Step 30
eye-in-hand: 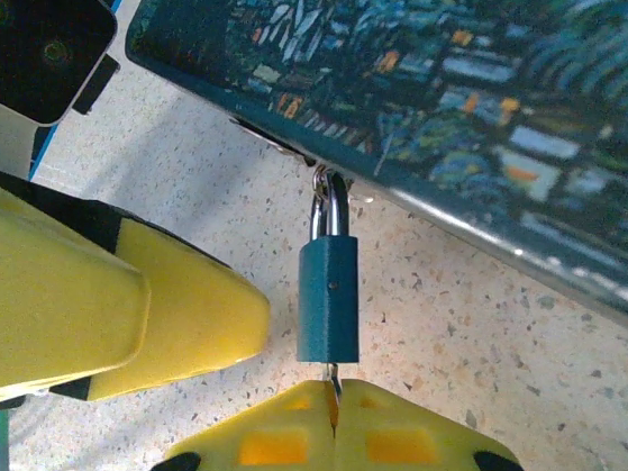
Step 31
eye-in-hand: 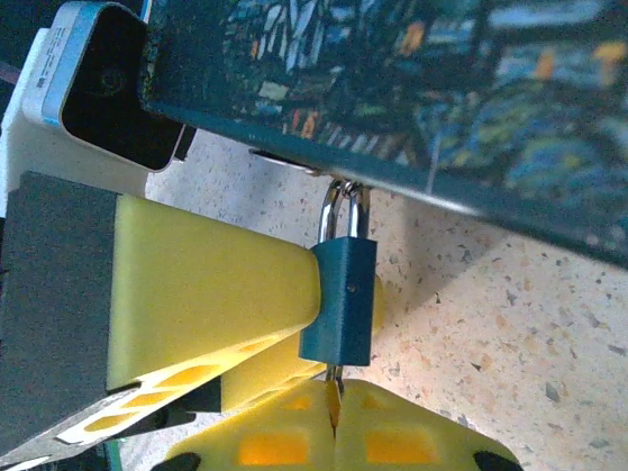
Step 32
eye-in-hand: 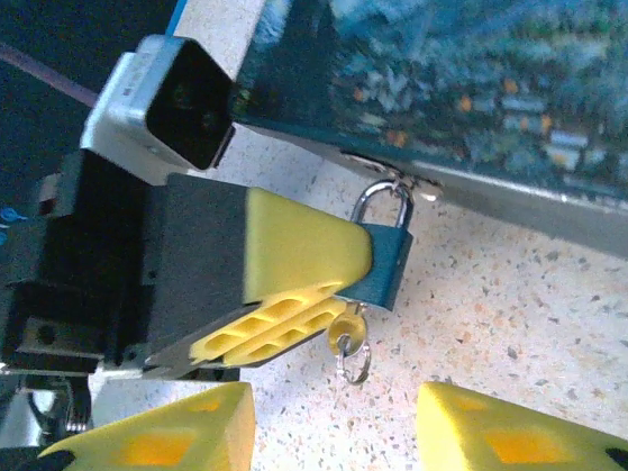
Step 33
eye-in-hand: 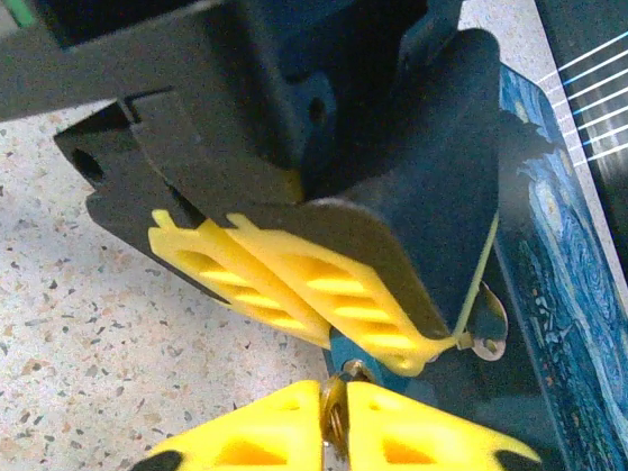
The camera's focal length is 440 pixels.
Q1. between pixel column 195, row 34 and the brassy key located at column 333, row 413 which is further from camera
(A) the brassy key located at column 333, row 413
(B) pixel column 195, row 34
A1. (A)

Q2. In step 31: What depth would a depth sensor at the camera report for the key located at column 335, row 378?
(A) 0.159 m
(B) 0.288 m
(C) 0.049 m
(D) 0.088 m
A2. (D)

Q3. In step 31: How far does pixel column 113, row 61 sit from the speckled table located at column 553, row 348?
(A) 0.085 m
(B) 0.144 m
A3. (B)

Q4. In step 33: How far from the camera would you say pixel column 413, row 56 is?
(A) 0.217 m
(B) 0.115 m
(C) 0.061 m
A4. (C)

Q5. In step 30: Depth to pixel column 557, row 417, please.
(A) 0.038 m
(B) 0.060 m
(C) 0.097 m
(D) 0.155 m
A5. (C)

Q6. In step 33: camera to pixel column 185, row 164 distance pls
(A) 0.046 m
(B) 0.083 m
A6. (A)

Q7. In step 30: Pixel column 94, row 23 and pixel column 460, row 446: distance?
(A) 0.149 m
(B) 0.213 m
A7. (A)

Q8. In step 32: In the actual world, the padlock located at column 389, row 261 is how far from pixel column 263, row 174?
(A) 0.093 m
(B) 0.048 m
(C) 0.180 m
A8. (C)

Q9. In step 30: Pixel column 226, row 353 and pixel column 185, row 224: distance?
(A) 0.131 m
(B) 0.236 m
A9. (A)

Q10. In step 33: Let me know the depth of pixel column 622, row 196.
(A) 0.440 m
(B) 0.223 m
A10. (A)

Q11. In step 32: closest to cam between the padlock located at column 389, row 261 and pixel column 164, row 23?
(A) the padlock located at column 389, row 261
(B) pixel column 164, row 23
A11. (A)

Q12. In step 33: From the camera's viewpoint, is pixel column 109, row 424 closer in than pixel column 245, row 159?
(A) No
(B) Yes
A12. (A)

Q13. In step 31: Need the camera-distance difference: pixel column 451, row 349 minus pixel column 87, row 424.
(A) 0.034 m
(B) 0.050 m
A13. (A)

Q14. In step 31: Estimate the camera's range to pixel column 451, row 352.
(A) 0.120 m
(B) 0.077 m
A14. (A)

